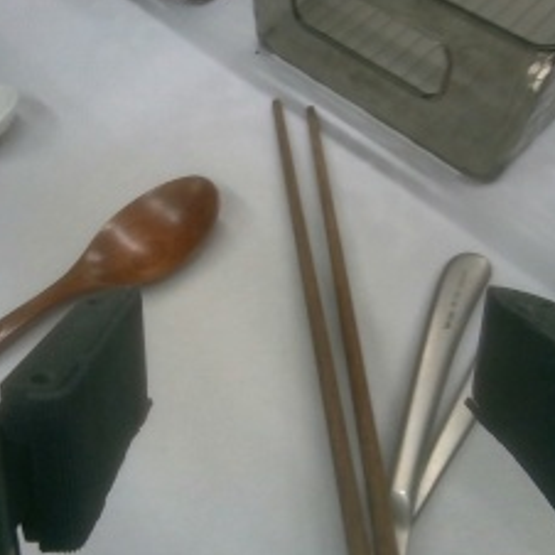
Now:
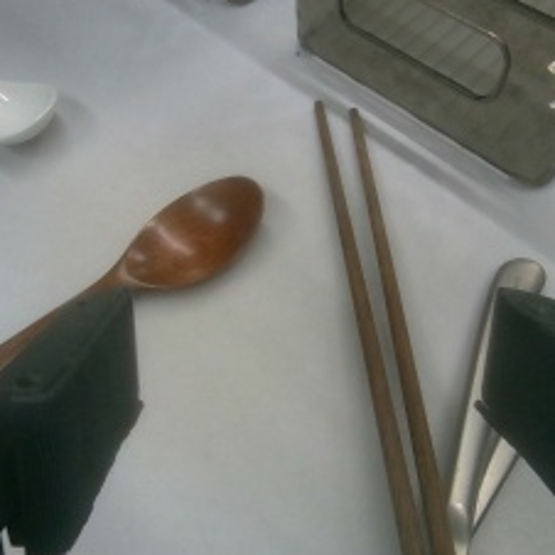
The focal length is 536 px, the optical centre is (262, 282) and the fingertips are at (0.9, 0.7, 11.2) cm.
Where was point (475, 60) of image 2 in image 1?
[426, 57]
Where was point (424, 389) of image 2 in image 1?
[371, 381]
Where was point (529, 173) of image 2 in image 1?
[478, 169]
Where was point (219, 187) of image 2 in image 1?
[176, 187]
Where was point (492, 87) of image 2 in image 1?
[438, 86]
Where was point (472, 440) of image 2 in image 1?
[417, 430]
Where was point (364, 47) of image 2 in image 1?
[320, 47]
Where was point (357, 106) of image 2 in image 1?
[314, 104]
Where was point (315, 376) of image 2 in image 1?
[267, 371]
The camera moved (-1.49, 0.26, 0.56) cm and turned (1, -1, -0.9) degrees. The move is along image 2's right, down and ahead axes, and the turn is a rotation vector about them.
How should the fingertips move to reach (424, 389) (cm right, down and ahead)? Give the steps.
In image 1: (371, 381)
Lens distortion: small
Without the rotation = (371, 381) rotated by (-1, 1, 0.9) degrees = (380, 393)
Parallax in x = 380 − 424 = -44 px
Pixels from centre = 380 − 262 = 118 px
Depth = (focal length × move right − pixels from centre × move ahead) / parallax = (536 × (-1.49) − 118 × 0.56) / (-44) = (-798.64 − 66.08) / (-44) = -864.72 / (-44) = 19.7 cm
Right of the camera = (x − centre x) × depth / focal length = (424 − 262) × 19.7 / 536 = 6.0 cm
Down from the camera = (y − centre y) × depth / focal length = (389 − 282) × 19.7 / 536 = 3.9 cm
From the fingertips = (right, down, depth) − fingertips = (6.0, 3.9, 19.7) − (0.9, 0.7, 11.2) = (5.1, 3.2, 8.5) cm
Is that point where the fingertips would close? no
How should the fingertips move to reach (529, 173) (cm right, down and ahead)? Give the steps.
In image 1: (478, 169)
Lens distortion: small
Without the rotation = (478, 169) rotated by (-1, 1, 0.9) degrees = (490, 181)
Parallax in x = 490 − 529 = -39 px
Pixels from centre = 490 − 262 = 228 px
Depth = (focal length × move right − pixels from centre × move ahead) / parallax = (536 × (-1.49) − 228 × 0.56) / (-39) = (-798.64 − 127.68) / (-39) = -926.32 / (-39) = 23.8 cm
Right of the camera ≈ 12.0 cm
Down from the camera ≈ -4.9 cm
From the fingertips = (right, down, depth) − fingertips = (12.0, -4.9, 23.8) − (0.9, 0.7, 11.2) = (11.1, -5.6, 12.6) cm
Is that point where the fingertips would close? no
